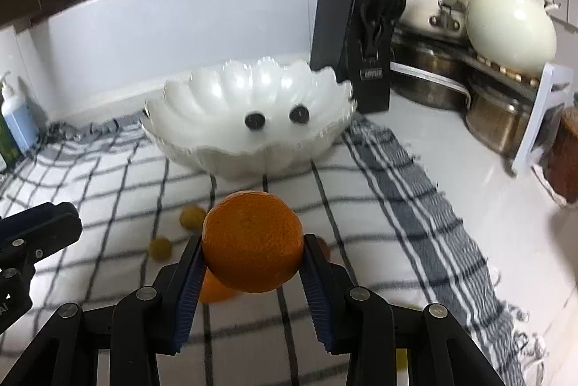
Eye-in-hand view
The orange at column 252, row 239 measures 41 millimetres across.
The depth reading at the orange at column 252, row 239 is 103 millimetres.
